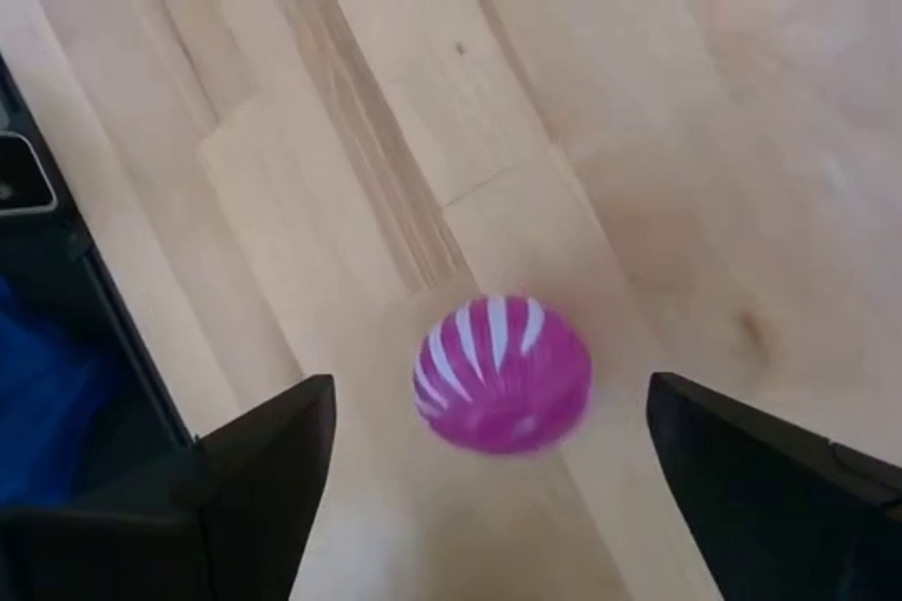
(1) What's the minimum gripper opening that fits around the striped magenta ball, in centimeters? Leave out the unit.
Solution: 5.1
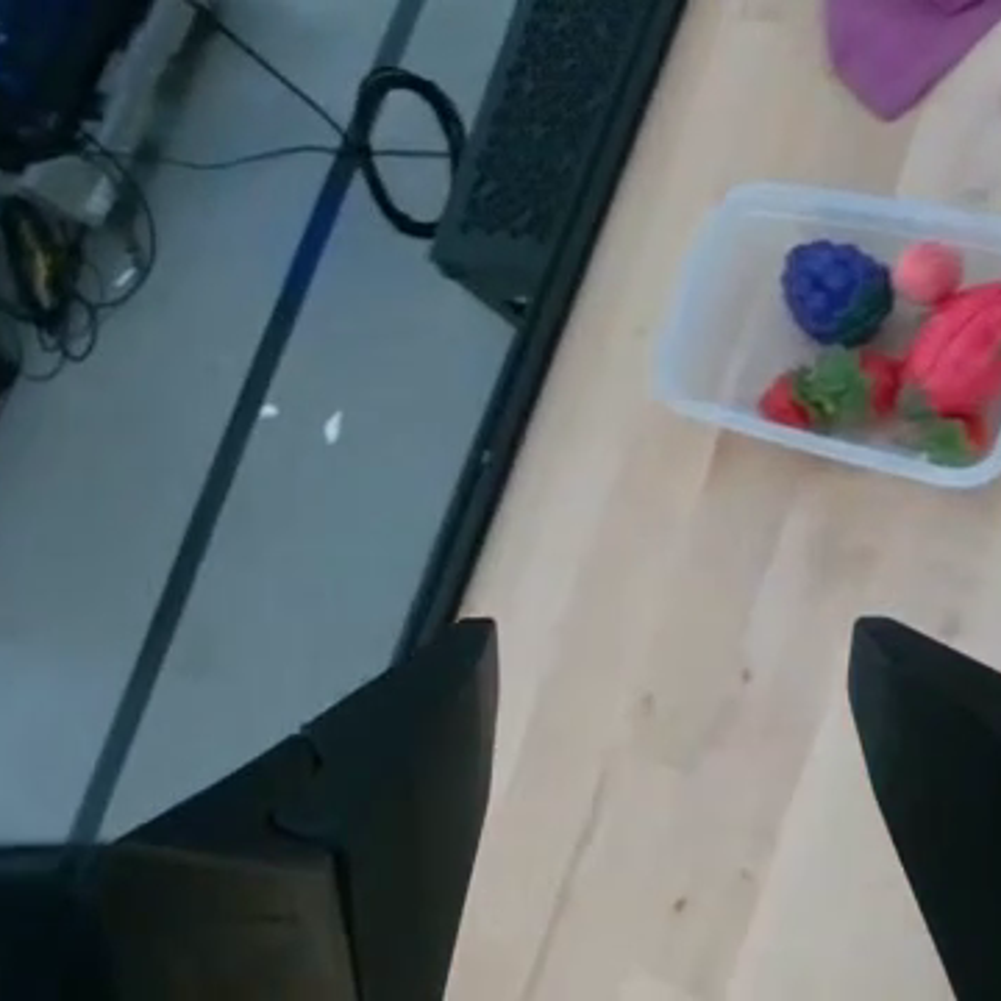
(2) What's the minimum gripper opening that fits around the dark blue berry, in centimeters? Leave out the unit.
Solution: 5.1
